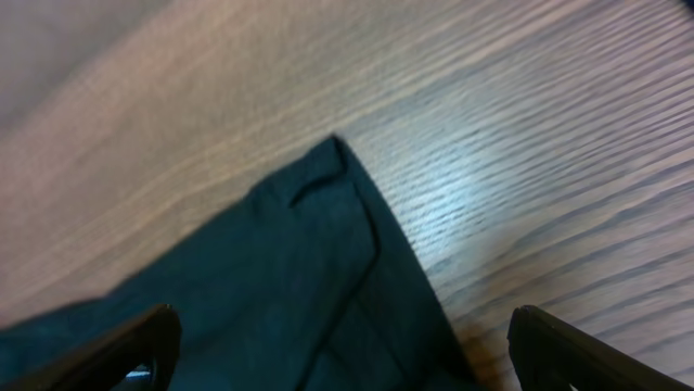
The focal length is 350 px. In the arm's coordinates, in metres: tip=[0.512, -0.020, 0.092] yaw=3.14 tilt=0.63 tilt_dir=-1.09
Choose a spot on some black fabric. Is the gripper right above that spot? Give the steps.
Black fabric: at (293, 284)
Spot straight below the gripper: (403, 281)
Gap right in the image ≈ -0.063 m
Gap up in the image ≈ -0.004 m
Image right, in the arm's axes = (cos(yaw), sin(yaw)) = (cos(3.14), sin(3.14)) = (-1.000, 0.002)
Image up, in the arm's axes = (-sin(yaw), cos(yaw)) = (-0.002, -1.000)
Move = gap right × image right + gap up × image up = -0.063 × (-1.000, 0.002) + (-0.004) × (-0.002, -1.000) = (0.063, 0.004) m
New position = tip + move = (0.512, -0.020) + (0.063, 0.004) = (0.575, -0.016) m
Distance to move = √(0.063² + 0.004²) = 0.063 m
Lined up (within 0.02 m)? 0.063 ≥ 0.02, so no
